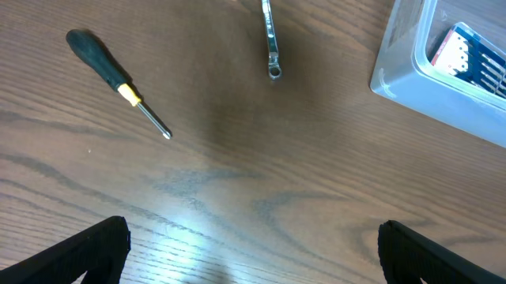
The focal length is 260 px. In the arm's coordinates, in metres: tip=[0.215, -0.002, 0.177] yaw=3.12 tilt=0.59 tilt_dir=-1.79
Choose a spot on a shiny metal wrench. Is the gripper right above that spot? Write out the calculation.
Shiny metal wrench: at (274, 69)
Where the gripper would land: (230, 192)
Gap right in the image ≈ 0.048 m
Gap up in the image ≈ 0.141 m
Image right, in the arm's axes = (cos(yaw), sin(yaw)) = (cos(3.12), sin(3.12)) = (-1.000, 0.022)
Image up, in the arm's axes = (-sin(yaw), cos(yaw)) = (-0.022, -1.000)
Move = gap right × image right + gap up × image up = 0.048 × (-1.000, 0.022) + 0.141 × (-0.022, -1.000) = (-0.051, -0.140) m
New position = tip + move = (0.215, -0.002) + (-0.051, -0.140) = (0.164, -0.142) m
Distance to move = √((-0.051)² + (-0.140)²) = 0.149 m
Lined up (within 0.02 m)? 0.149 ≥ 0.02, so no
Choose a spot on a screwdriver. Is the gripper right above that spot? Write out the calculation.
Screwdriver: at (84, 43)
Where the gripper would land: (230, 192)
Gap right in the image ≈ -0.153 m
Gap up in the image ≈ 0.153 m
Image right, in the arm's axes = (cos(yaw), sin(yaw)) = (cos(3.12), sin(3.12)) = (-1.000, 0.022)
Image up, in the arm's axes = (-sin(yaw), cos(yaw)) = (-0.022, -1.000)
Move = gap right × image right + gap up × image up = -0.153 × (-1.000, 0.022) + 0.153 × (-0.022, -1.000) = (0.150, -0.156) m
New position = tip + move = (0.215, -0.002) + (0.150, -0.156) = (0.365, -0.158) m
Distance to move = √(0.150² + (-0.156)²) = 0.216 m
Lined up (within 0.02 m)? 0.216 ≥ 0.02, so no
